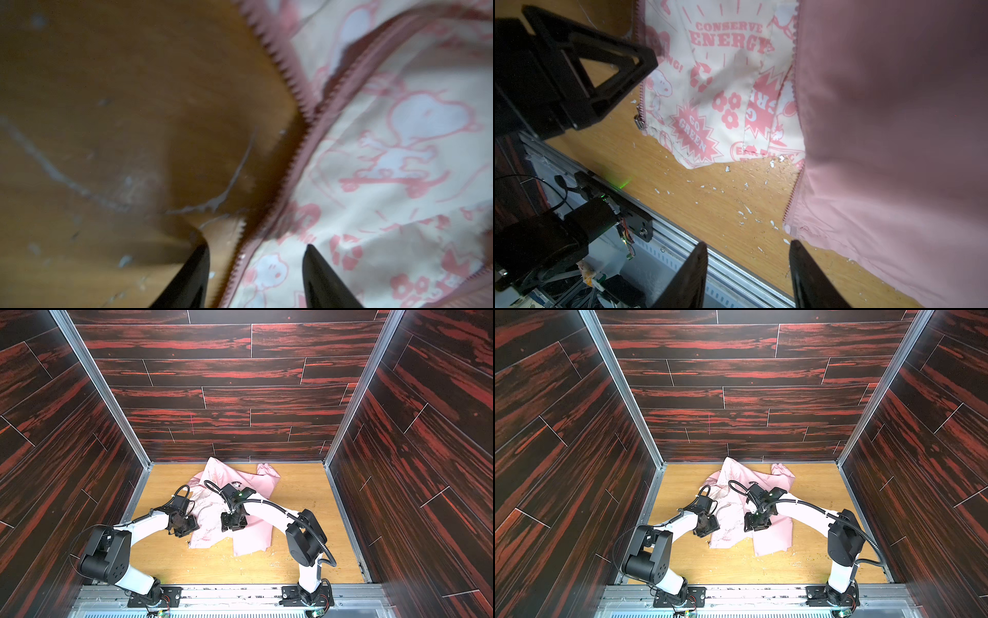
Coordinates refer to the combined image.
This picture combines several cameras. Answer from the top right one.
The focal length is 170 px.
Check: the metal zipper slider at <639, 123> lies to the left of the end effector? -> yes
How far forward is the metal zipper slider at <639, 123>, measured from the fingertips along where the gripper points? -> 15.8 cm
